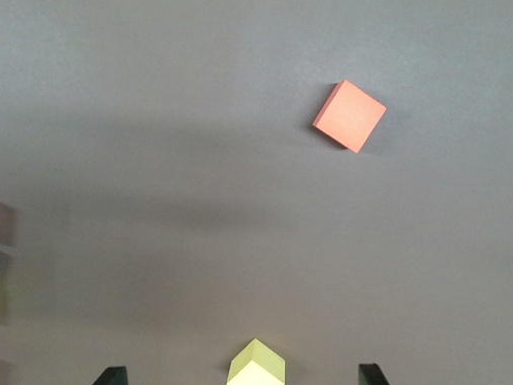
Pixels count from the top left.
(1) Measure the width of the orange cube @ <349, 115> from the image. Report lengths in cm. Answer in a sentence.
Solution: A gripper closing on the orange cube @ <349, 115> needs an opening of about 6.6 cm.
(2) Depth comparison between the orange cube @ <349, 115> and the loose yellow cube @ <255, 373>: which is farther? Answer in a sentence.
Solution: In this photo, of the orange cube @ <349, 115> and the loose yellow cube @ <255, 373>, the more distant one is the loose yellow cube.
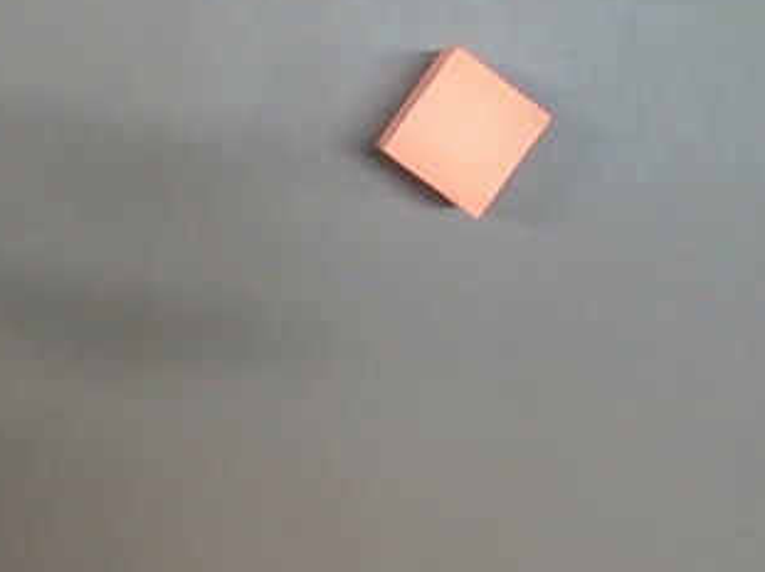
(3) Measure the width of the loose orange cube @ <467, 129> from the image. Report lengths in cm. Answer in a sentence.
Solution: A gripper closing on the loose orange cube @ <467, 129> needs an opening of about 6.4 cm.
